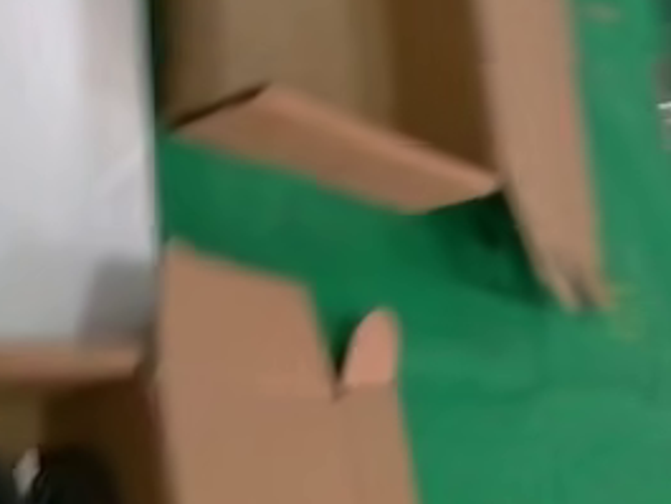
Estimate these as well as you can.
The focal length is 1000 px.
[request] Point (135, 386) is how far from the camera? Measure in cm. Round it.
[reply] 29
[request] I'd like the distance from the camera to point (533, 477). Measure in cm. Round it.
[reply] 57
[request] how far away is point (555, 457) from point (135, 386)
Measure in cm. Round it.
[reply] 37
